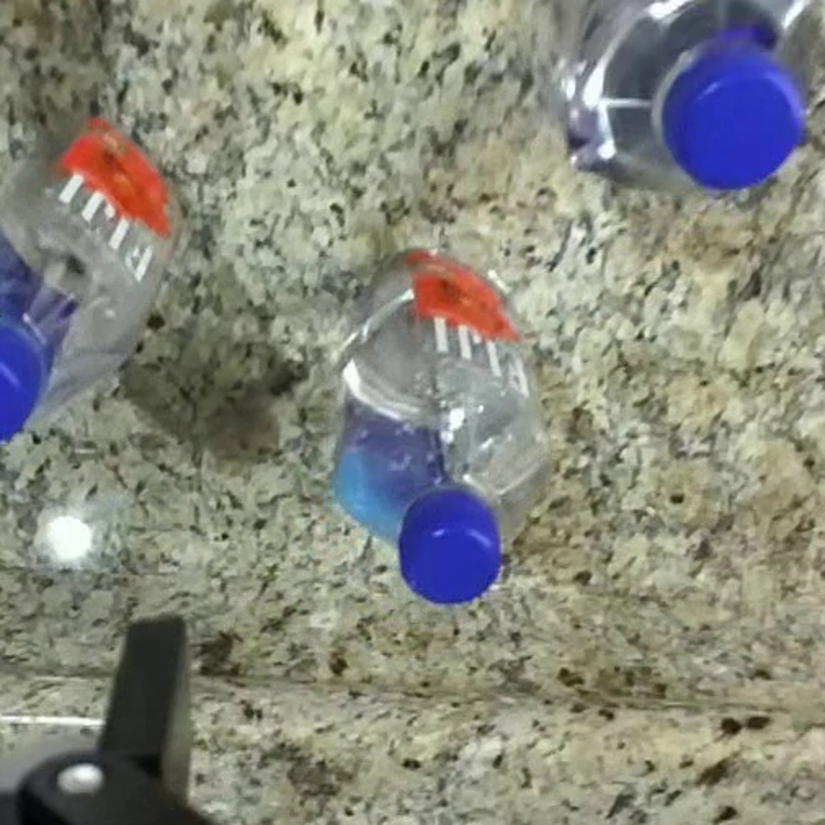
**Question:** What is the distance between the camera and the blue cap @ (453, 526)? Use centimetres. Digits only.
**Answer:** 35.0

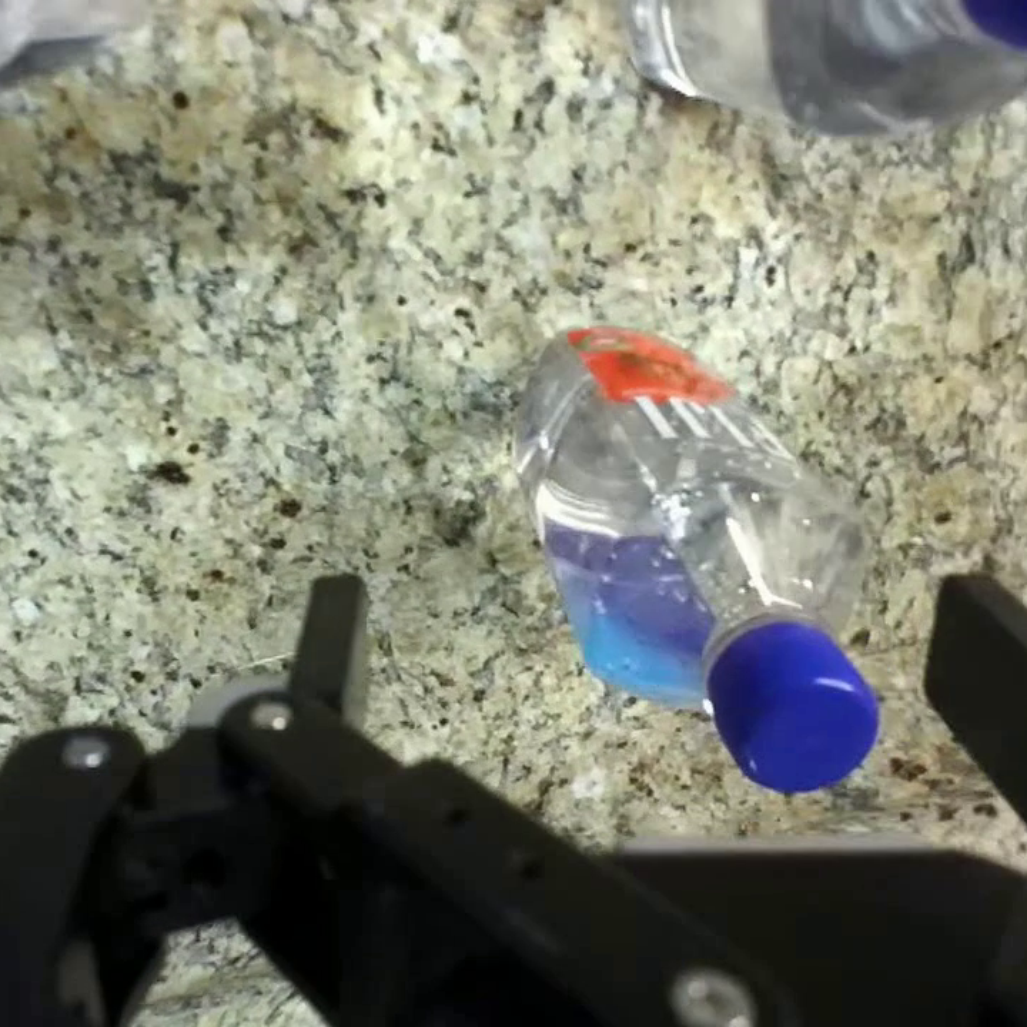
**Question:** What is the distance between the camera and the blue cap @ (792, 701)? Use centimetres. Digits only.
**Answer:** 20.2

